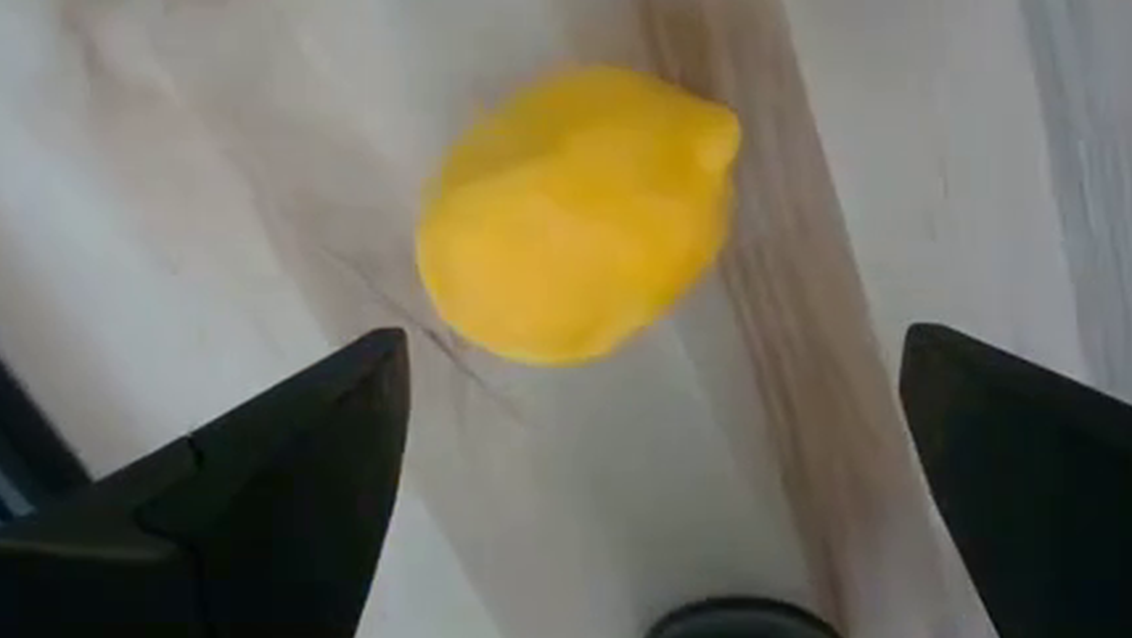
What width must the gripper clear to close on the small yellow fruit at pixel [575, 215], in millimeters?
53 mm
